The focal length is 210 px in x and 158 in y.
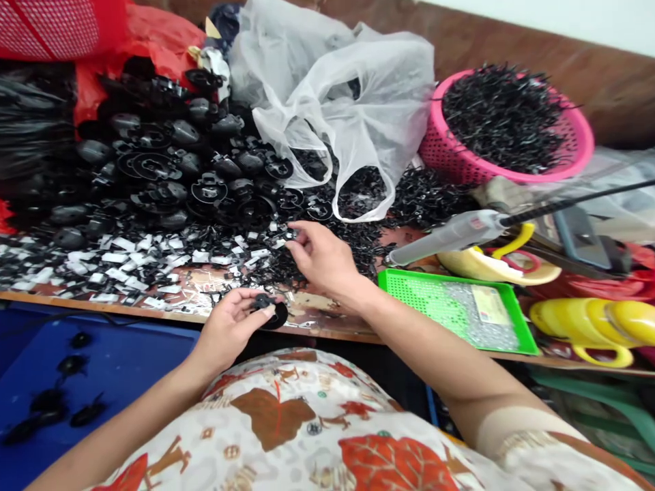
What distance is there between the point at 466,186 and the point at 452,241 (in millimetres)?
311

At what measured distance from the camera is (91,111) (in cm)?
25.6

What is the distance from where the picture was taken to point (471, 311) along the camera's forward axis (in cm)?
44.5

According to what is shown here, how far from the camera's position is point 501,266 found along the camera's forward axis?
40.8 cm

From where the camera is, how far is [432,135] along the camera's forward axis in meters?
0.49

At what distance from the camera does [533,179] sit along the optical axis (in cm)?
48.7

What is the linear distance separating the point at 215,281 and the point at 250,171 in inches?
9.96

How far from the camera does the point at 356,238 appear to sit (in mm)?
445

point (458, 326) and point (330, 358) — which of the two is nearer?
point (330, 358)

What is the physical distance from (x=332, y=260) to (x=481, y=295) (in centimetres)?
35.5

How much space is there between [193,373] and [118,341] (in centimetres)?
68.9

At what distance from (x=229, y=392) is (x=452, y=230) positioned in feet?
1.07

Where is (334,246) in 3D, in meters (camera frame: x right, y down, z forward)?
(0.006, 0.001, 0.265)

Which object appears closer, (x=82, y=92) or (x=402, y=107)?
(x=82, y=92)

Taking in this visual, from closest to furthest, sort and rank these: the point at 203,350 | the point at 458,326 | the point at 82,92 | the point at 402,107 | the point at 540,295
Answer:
the point at 203,350, the point at 82,92, the point at 458,326, the point at 402,107, the point at 540,295

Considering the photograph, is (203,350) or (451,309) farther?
(451,309)

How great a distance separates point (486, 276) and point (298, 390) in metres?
0.38

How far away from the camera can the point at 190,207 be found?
0.995 ft

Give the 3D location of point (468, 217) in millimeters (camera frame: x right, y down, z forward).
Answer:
(146, -39, 257)

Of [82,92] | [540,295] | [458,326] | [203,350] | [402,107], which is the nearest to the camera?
[203,350]

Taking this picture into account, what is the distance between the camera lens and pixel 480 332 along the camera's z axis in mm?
426

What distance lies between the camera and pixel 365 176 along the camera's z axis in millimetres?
465

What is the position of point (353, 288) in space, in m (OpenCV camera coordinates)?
(0.028, 0.068, 0.267)
